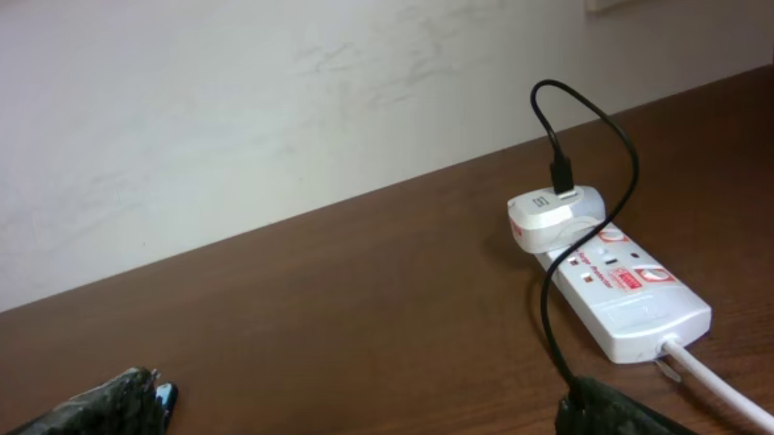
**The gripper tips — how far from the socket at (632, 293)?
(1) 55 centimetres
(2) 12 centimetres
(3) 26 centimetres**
(3)

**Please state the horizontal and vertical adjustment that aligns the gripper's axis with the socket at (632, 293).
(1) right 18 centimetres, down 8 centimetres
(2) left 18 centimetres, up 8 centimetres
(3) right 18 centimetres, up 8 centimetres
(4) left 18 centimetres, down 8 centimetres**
(1)

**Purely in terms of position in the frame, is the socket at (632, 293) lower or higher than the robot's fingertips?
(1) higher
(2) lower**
(1)

